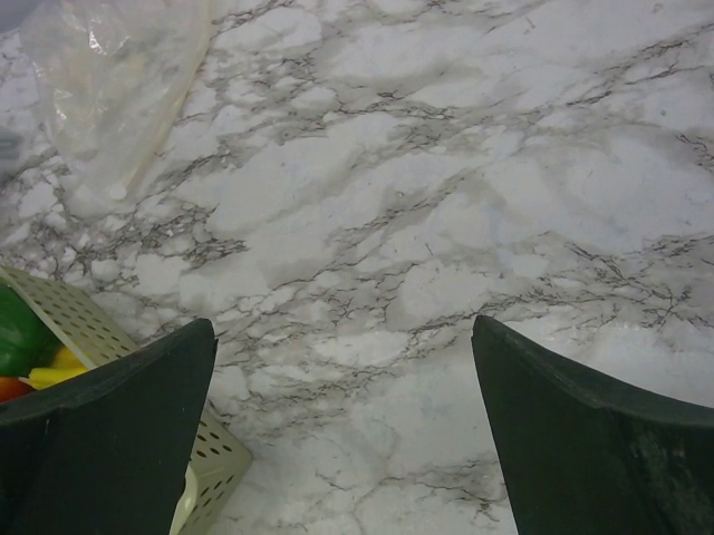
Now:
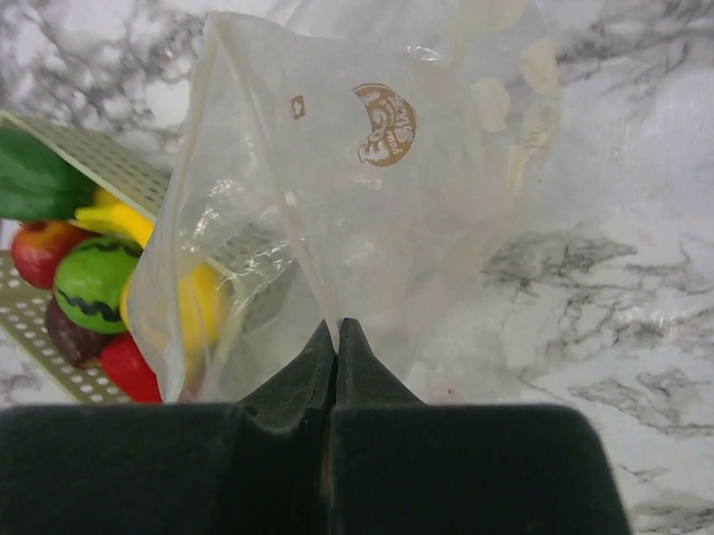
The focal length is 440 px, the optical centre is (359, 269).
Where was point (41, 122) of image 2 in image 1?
[26, 274]
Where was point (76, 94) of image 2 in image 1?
[67, 250]
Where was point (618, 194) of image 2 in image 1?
hidden
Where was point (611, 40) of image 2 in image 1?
[556, 290]
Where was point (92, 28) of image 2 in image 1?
[103, 199]
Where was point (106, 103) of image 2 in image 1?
[95, 263]
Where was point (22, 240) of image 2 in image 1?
out of view
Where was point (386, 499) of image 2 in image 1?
on the gripper
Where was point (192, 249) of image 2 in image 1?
hidden
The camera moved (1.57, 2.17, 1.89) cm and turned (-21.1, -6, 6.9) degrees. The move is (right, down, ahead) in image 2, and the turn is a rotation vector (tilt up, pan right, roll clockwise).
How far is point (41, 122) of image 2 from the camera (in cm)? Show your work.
Match in image 1: (26, 274)
Lens distortion: small
Corrected for the turn = (26, 274) rotated by (21.1, 6, -6.9) degrees = (73, 149)
Disparity in x = 73 - 41 = 32 px
Pixels from centre = 73 - 359 = -286 px
Depth = (focal length * move right - pixels from centre * move ahead) / disparity = (440 * 1.57 - (-286) * 1.89) / 32 = (690.8 - (-540.54)) / 32 = 1231.34 / 32 = 38.5 cm
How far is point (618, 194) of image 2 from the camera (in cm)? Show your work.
Match in image 1: hidden, so can't triangulate
Depth by eye ≈ 25.9 cm
